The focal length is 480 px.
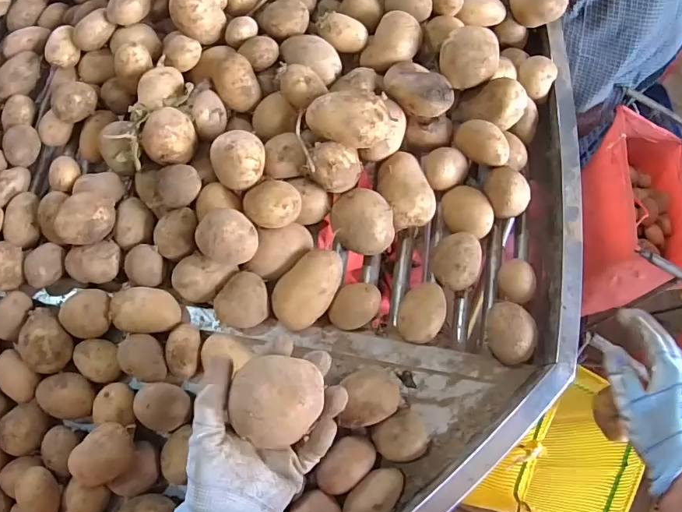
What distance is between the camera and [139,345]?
0.414m

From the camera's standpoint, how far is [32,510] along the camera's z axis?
1.108 ft

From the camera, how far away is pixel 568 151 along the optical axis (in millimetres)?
504

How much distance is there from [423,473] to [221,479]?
22.6cm

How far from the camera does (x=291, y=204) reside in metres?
0.434

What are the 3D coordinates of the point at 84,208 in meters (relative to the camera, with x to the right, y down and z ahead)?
(-0.252, -0.056, 0.428)

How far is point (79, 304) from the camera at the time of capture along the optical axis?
1.364ft

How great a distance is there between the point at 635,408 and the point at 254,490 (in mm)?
302

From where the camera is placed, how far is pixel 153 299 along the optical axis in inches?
17.00

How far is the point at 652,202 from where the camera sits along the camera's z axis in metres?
0.844

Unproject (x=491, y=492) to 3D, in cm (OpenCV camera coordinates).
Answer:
(24.2, 35.2, 64.6)

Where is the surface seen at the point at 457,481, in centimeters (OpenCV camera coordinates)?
(11.0, 19.9, 38.9)

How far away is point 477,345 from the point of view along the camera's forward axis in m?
0.484

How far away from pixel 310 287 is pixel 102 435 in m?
0.231

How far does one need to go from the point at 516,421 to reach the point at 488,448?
0.039 metres

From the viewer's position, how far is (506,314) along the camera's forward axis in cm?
45.6

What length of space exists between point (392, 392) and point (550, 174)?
1.053ft

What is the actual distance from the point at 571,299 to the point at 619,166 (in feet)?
1.357
